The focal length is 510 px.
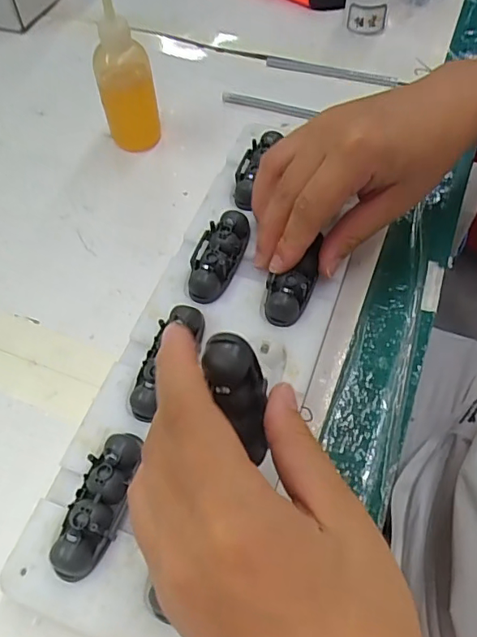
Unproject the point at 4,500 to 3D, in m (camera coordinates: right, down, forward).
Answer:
(-0.118, 0.091, 0.256)

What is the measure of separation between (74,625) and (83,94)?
0.37 meters

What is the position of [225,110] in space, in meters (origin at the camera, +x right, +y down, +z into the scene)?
(-0.011, -0.166, 0.406)

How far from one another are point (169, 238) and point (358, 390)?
6.20 inches

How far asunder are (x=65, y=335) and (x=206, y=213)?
115 mm

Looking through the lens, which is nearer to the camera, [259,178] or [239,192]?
[259,178]

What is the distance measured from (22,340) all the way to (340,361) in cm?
18.9

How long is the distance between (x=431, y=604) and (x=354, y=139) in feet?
0.97

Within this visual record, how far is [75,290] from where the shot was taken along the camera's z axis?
322 millimetres

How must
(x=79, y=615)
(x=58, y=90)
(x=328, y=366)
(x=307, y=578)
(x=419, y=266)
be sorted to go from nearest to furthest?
(x=307, y=578), (x=79, y=615), (x=328, y=366), (x=419, y=266), (x=58, y=90)

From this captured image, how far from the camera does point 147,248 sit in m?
0.34

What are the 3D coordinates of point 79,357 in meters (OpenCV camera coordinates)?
(-0.093, 0.023, 0.297)

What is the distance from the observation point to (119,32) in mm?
323

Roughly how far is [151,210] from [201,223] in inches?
2.17

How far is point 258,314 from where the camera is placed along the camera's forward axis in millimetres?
282

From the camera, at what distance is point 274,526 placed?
13.9cm

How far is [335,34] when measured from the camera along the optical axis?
0.45 m

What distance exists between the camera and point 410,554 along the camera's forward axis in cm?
36.5

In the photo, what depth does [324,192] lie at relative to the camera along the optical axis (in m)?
0.25

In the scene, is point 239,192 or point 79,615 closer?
point 79,615

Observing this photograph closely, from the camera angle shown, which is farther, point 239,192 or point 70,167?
point 70,167

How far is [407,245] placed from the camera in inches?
12.86

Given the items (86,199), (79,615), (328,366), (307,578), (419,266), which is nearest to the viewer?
(307,578)
